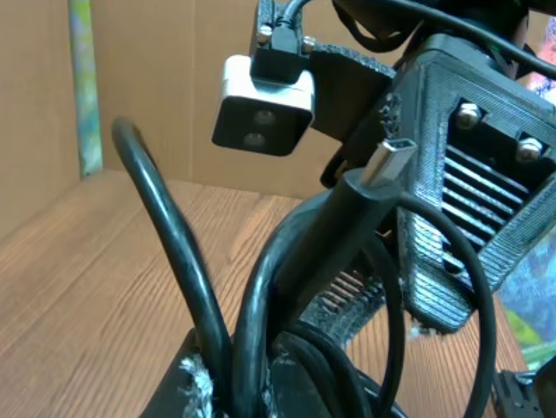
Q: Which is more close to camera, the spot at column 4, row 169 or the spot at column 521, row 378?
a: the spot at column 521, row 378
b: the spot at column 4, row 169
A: a
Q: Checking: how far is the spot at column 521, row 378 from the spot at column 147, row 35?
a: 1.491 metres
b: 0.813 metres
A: b
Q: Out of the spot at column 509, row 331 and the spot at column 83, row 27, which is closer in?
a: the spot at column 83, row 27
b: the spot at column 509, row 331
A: b
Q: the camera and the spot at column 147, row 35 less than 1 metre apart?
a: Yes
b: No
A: a
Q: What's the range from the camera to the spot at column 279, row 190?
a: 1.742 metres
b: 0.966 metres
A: b
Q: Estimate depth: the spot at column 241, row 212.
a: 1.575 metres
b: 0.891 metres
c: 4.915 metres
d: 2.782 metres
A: b
